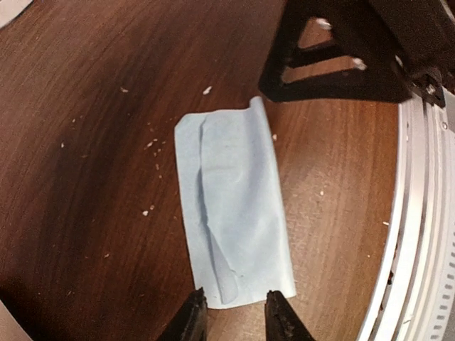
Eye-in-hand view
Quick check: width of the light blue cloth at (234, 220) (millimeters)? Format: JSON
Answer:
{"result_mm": 67}
